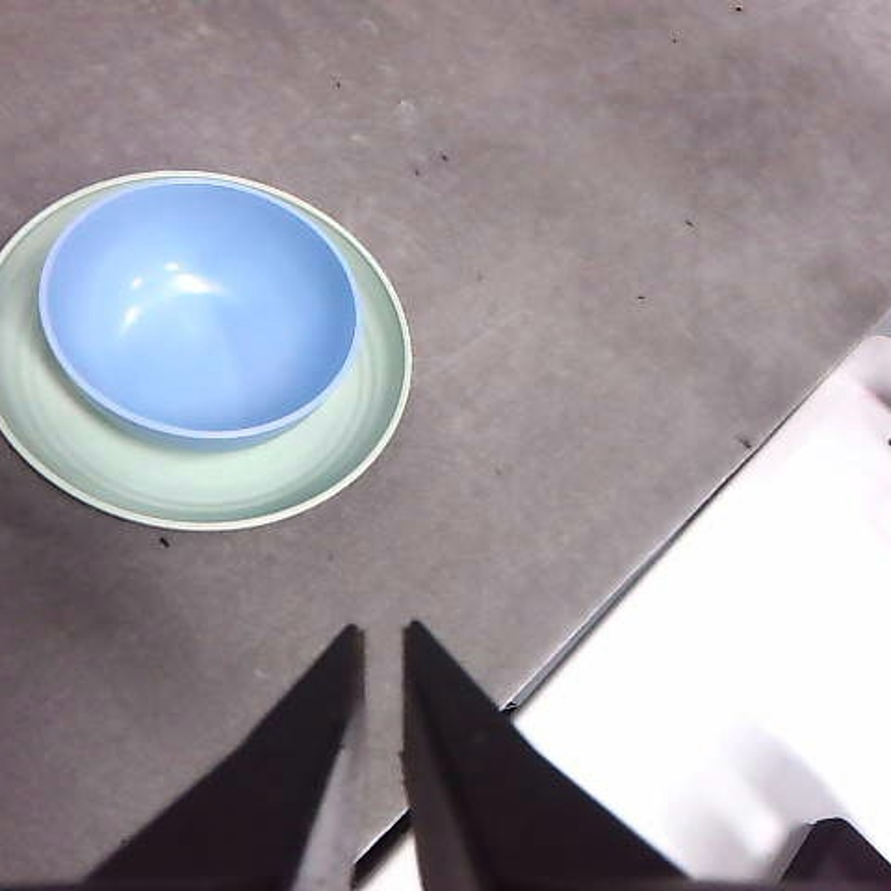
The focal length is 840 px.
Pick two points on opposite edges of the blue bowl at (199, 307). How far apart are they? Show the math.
True size ≈ 14.0 cm
Opposite edges: (55, 244), (341, 371)
Size in the image = √((341 - 55)² + (371 - 244)²) = 313 px
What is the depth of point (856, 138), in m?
0.637
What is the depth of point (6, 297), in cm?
39.4
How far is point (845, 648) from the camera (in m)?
0.424
